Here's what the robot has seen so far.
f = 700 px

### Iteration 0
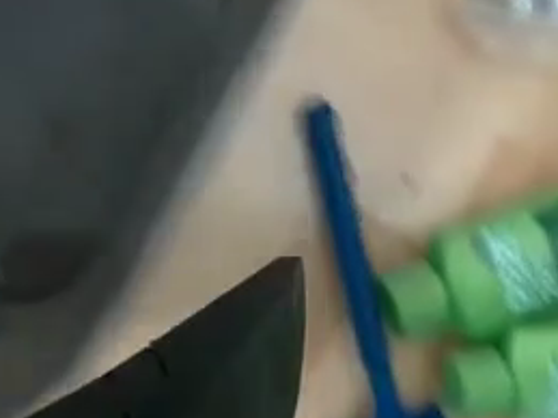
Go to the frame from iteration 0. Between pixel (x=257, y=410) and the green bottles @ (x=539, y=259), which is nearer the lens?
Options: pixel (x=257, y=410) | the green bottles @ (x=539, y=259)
pixel (x=257, y=410)

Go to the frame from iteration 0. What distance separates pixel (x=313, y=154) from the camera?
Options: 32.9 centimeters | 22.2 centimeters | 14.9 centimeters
22.2 centimeters


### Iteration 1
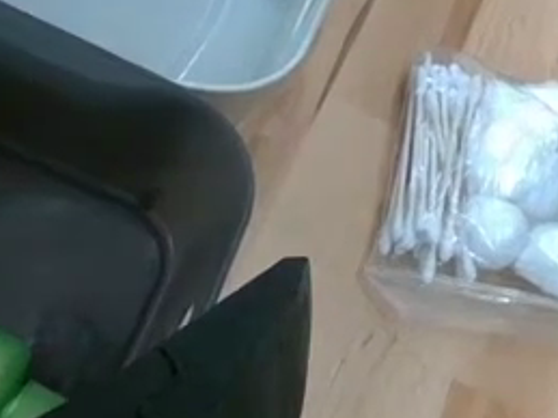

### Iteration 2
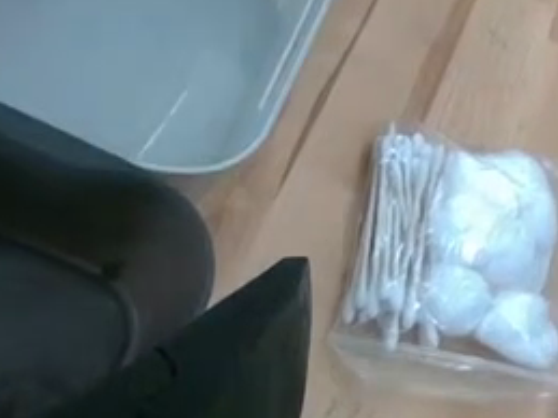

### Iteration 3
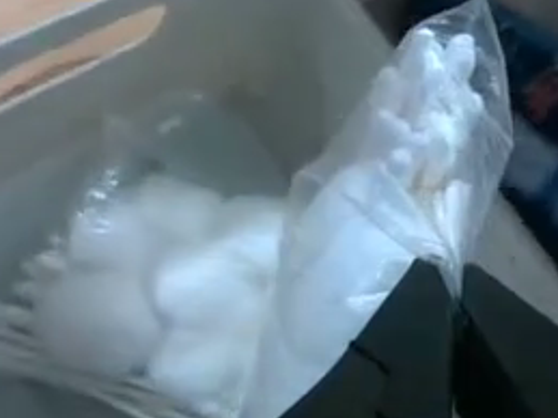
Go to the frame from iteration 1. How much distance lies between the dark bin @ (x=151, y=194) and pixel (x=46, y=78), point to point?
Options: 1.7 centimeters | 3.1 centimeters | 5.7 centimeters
5.7 centimeters

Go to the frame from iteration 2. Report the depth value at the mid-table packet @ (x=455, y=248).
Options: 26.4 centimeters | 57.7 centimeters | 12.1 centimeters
26.4 centimeters

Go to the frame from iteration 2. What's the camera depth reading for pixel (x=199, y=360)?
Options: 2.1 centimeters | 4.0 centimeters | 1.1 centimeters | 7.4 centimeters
7.4 centimeters

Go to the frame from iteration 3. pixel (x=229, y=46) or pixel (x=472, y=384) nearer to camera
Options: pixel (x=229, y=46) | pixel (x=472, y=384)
pixel (x=472, y=384)

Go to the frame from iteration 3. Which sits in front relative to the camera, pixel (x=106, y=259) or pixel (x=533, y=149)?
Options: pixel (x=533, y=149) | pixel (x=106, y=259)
pixel (x=106, y=259)

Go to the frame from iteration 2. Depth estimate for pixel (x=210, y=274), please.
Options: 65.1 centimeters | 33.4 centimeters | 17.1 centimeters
17.1 centimeters

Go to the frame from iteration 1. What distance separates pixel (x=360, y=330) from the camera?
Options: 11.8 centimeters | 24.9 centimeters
24.9 centimeters

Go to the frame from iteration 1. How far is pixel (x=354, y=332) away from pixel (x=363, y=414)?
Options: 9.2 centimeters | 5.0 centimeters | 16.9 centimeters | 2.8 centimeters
2.8 centimeters

